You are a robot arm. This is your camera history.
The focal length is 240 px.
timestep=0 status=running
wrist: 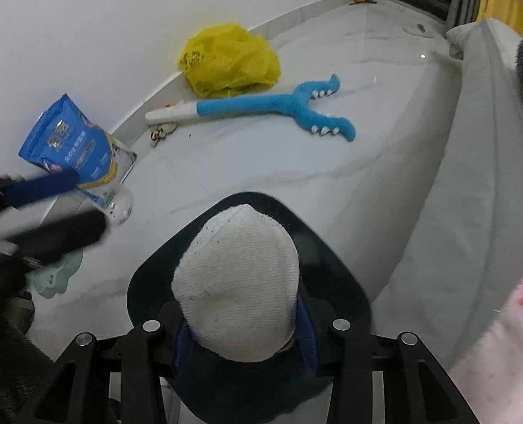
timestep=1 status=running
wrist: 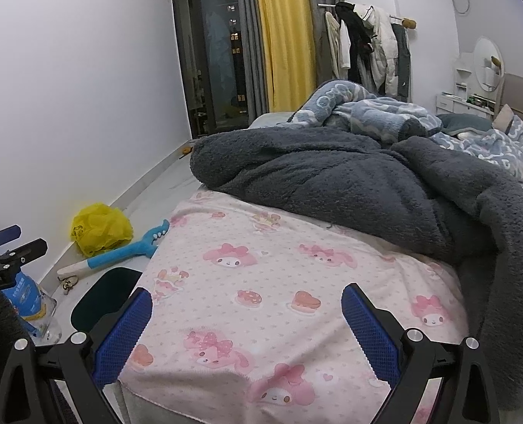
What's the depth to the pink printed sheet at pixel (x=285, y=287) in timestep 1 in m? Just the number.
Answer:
0.261
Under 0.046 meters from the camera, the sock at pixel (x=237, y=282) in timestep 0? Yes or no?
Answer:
no
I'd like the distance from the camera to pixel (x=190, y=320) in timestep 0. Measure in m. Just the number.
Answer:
0.080
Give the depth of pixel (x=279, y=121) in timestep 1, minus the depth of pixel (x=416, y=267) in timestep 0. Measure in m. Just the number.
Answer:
0.886
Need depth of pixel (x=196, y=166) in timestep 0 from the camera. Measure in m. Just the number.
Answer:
0.644
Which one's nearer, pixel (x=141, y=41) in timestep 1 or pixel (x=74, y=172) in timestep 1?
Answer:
pixel (x=74, y=172) in timestep 1
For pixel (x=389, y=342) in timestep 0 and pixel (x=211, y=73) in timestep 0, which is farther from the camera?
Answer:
pixel (x=211, y=73) in timestep 0
